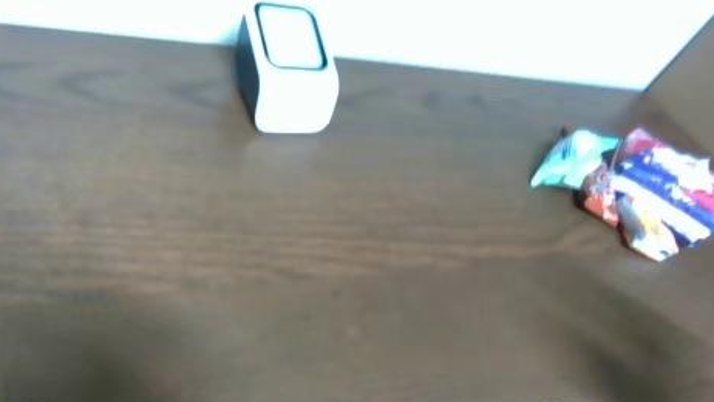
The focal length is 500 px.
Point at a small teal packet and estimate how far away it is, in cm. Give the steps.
Pixel: (574, 160)
Edge pixels: (555, 144), (587, 173)
Size in the image = √((587 − 555)² + (173 − 144)²) = 43 px
True size ≈ 5.1 cm
Depth = focal length × true size / size in the image = 500 × 5.1 / 43 = 59.3 cm
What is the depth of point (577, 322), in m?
0.485
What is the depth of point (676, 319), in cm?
53.0
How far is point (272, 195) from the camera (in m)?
0.476
